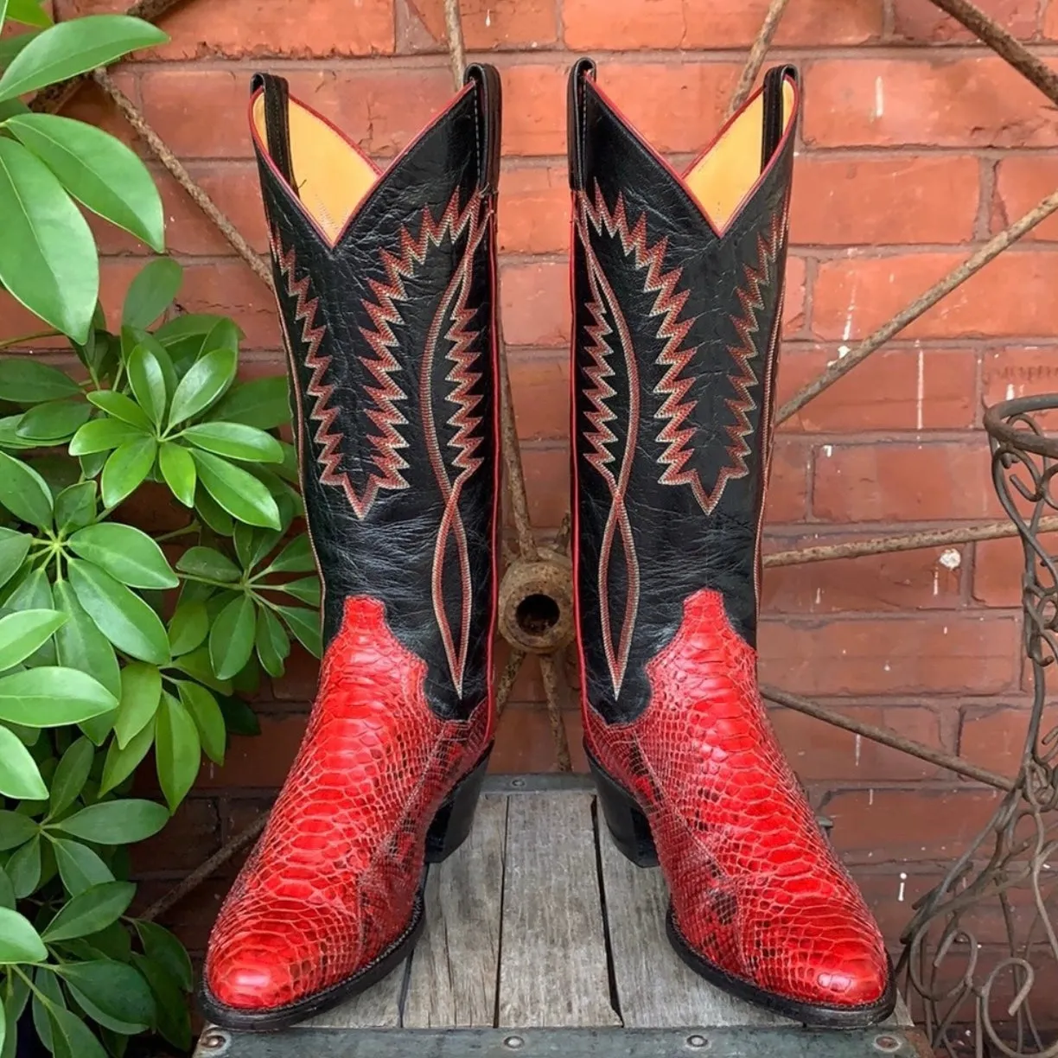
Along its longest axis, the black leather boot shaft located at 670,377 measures 27.6 cm.
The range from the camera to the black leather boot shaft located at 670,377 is 65.2 cm.
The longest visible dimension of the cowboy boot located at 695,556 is 39.6 cm.
